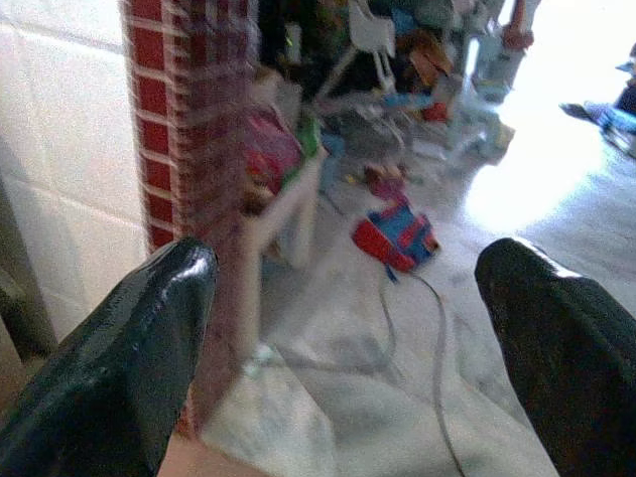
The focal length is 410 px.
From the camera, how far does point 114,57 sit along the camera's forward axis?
0.454 metres

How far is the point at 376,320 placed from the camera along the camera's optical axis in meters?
1.071

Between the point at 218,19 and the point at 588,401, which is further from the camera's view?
the point at 218,19

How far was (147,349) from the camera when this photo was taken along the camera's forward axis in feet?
0.205

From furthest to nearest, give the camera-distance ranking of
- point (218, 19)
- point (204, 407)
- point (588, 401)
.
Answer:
point (204, 407) → point (218, 19) → point (588, 401)

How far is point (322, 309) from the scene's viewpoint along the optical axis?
107.5 cm

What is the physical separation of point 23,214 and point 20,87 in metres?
0.223

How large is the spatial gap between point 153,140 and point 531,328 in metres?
0.479

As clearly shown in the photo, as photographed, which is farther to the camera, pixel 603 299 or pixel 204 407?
pixel 204 407

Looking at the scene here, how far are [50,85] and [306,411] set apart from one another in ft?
2.418

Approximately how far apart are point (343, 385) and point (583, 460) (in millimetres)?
898

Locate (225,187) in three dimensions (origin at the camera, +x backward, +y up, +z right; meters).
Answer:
(-0.587, 0.074, -0.136)

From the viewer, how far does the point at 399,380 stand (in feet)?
3.093

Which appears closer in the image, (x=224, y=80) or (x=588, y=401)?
(x=588, y=401)

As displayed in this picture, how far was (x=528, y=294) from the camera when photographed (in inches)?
3.14

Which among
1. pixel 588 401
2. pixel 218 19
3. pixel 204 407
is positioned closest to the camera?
pixel 588 401

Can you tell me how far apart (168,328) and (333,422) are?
86.9 centimetres

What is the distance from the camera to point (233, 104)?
1.744 ft

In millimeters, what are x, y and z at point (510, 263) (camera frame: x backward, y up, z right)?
(-90, -5, 43)

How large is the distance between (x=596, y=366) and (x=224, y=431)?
870 mm

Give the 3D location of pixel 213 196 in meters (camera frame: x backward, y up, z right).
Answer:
(-0.561, 0.058, -0.146)

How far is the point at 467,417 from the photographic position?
2.959 ft

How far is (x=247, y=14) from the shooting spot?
490mm
